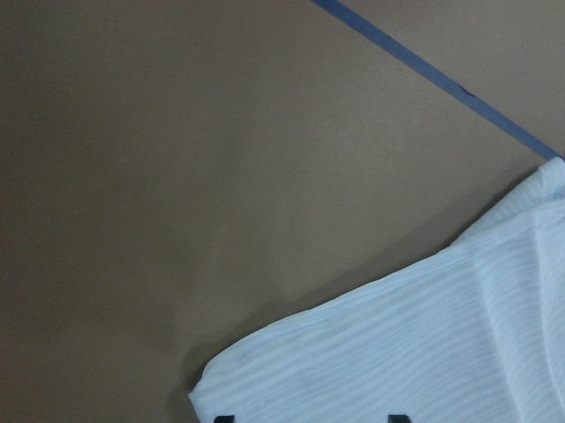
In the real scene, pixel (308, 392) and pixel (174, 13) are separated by 17.6 centimetres, point to point.
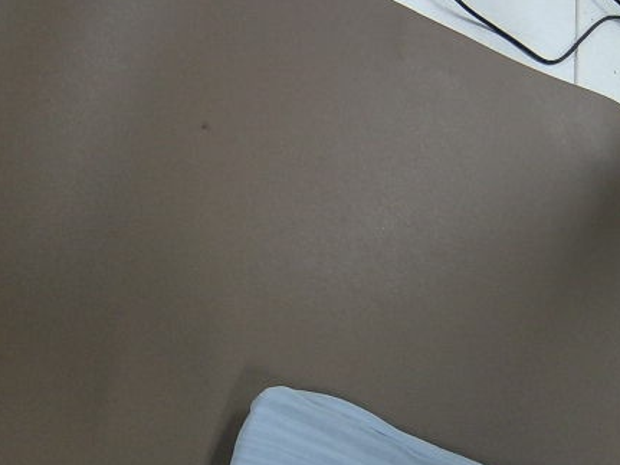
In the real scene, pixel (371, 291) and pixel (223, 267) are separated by 6.5 centimetres, point to point.
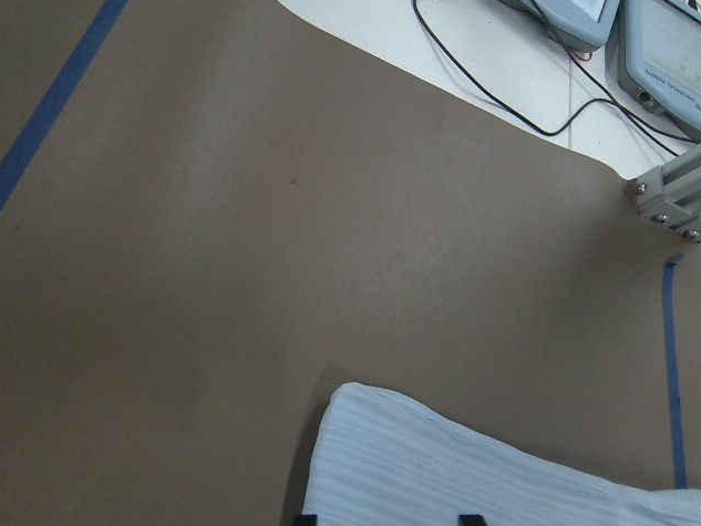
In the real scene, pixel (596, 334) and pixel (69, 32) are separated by 34.5 centimetres, point to point.
